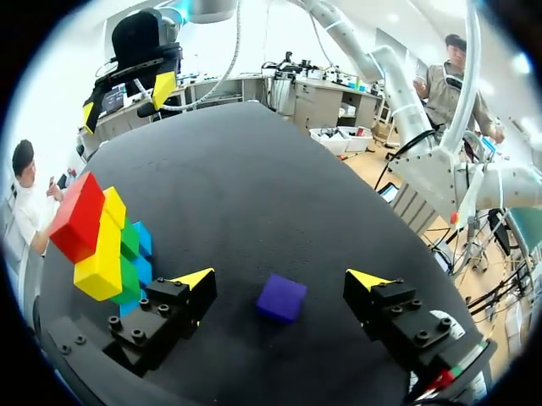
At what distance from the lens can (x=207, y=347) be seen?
0.108 m

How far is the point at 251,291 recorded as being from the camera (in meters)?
0.151

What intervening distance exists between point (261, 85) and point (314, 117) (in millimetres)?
1231

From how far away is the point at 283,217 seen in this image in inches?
8.53

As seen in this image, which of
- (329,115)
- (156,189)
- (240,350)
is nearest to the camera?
(240,350)

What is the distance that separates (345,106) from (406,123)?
1873 mm

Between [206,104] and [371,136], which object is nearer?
[371,136]

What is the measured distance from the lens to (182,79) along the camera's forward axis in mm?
1831

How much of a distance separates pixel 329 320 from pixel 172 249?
0.180 metres

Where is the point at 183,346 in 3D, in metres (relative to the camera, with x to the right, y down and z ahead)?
(-0.084, 0.123, 0.103)

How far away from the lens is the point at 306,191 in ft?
0.833

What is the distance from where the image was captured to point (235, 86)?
225.7 centimetres

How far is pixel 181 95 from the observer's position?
1624 mm

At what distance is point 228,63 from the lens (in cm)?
197.0

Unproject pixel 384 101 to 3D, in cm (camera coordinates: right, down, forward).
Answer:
(171.3, -170.8, 214.6)

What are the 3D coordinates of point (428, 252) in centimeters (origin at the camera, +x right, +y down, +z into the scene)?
(21.2, 6.4, 18.0)

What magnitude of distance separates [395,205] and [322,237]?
463 mm

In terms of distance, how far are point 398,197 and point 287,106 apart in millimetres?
2207

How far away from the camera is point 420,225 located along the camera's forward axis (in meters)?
0.427

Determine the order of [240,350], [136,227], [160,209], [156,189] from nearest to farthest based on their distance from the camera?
1. [240,350]
2. [136,227]
3. [160,209]
4. [156,189]

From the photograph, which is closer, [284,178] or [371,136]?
[284,178]

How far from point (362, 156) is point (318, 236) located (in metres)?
2.138

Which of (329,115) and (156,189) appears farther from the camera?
(329,115)
